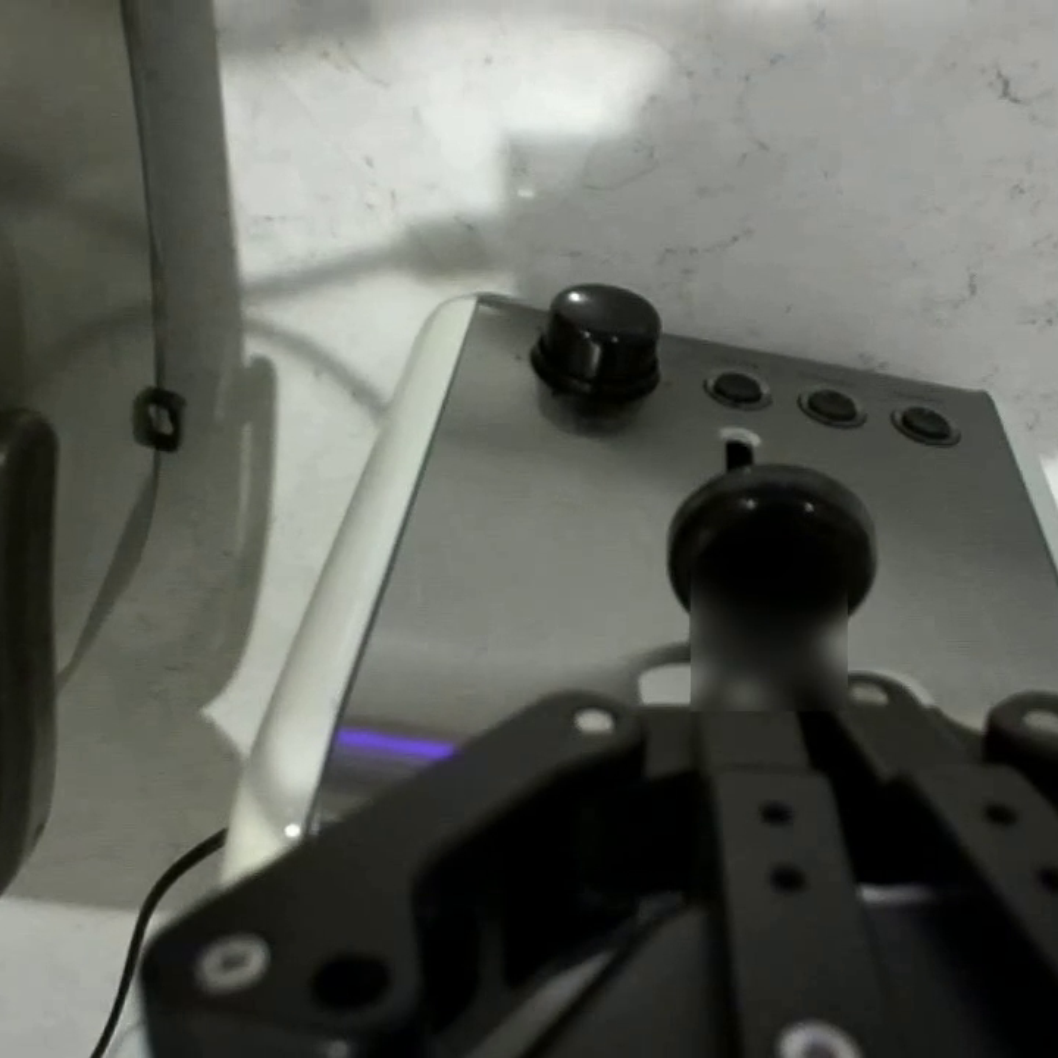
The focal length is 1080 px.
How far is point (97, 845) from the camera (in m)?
0.489
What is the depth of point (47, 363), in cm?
21.0
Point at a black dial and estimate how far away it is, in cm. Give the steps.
Pixel: (603, 346)
Edges: (546, 326), (659, 364)
Apparent span = √((659 − 546)² + (364 − 326)²) = 119 px
True span ≈ 2.6 cm
Depth = focal length × true span / apparent span = 1080 × 2.6 / 119 = 23.6 cm
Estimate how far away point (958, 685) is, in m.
0.191
